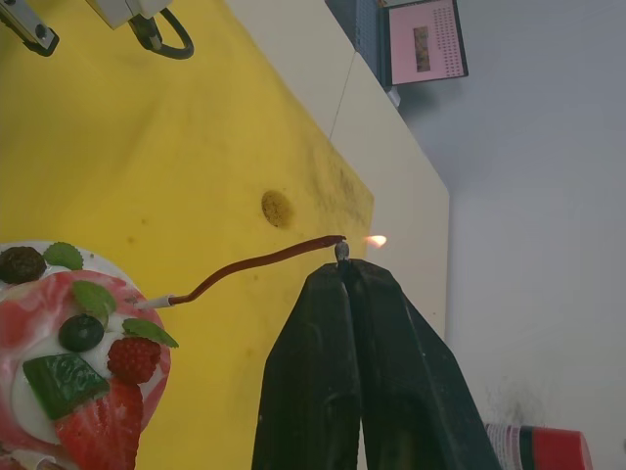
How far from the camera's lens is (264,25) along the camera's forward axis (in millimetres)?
445

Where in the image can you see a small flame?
[376, 241]

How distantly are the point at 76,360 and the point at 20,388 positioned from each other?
0.02 meters

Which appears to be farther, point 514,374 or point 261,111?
point 514,374

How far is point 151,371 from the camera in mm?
160

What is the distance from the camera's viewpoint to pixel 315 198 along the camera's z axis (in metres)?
0.44

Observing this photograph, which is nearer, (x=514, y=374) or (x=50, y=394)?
(x=50, y=394)

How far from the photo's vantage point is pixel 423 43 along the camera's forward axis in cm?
116.5

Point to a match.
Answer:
(340, 253)

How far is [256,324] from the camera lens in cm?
32.6

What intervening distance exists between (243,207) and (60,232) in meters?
0.15

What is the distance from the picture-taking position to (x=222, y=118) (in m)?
0.34

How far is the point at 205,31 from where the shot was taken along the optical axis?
0.35 m

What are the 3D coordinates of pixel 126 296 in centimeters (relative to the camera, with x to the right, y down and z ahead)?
(-8.6, 2.9, 17.8)

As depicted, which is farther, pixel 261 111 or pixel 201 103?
pixel 261 111

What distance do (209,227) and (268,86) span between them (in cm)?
18.8

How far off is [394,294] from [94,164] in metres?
0.23

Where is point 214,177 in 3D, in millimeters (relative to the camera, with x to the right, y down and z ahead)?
(-81, -46, 323)

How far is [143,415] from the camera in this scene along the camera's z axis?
0.512ft
